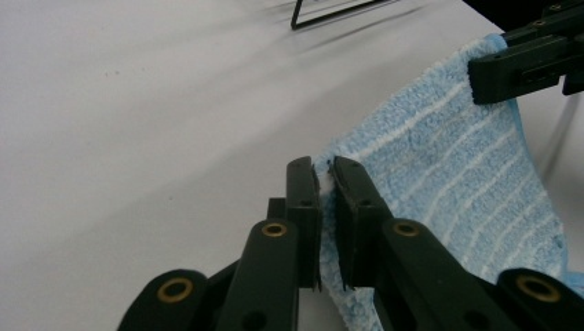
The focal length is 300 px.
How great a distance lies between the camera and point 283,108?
203 millimetres

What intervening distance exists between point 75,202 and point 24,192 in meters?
0.021

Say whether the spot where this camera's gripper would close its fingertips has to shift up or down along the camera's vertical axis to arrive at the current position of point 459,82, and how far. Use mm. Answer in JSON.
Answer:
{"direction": "up", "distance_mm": 47}

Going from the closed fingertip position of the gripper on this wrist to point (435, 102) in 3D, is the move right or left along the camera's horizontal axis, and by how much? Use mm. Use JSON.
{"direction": "right", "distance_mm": 56}

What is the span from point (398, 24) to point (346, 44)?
92 millimetres

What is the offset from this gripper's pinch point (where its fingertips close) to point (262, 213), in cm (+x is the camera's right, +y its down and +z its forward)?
(-2.6, 1.9, 4.6)

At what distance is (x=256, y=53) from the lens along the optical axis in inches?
8.91

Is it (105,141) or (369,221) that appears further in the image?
(105,141)

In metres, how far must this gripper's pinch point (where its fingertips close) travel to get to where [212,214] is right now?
0.066

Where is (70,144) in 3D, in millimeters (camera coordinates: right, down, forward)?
(-111, -11, 150)

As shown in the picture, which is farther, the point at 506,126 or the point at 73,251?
the point at 506,126

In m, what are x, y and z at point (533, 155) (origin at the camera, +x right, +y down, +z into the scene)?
(0.214, -0.009, 0.260)

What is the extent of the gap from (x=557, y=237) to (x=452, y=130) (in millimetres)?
116

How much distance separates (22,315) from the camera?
0.111 m

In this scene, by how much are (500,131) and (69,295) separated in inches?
8.70

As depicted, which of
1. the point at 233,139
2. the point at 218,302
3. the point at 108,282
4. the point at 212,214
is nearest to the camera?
the point at 218,302

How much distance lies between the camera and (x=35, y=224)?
0.416ft

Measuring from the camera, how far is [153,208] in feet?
0.473

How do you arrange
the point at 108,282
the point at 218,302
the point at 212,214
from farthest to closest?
the point at 212,214 → the point at 108,282 → the point at 218,302

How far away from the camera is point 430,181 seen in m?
0.138

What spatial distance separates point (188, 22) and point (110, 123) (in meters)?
0.106

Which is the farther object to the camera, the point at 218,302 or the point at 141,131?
the point at 141,131

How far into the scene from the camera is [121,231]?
135 millimetres

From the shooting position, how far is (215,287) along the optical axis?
6.3cm

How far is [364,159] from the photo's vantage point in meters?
0.107

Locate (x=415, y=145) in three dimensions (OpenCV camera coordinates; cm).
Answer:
(5.4, -0.8, 12.9)

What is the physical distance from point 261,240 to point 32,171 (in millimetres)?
135
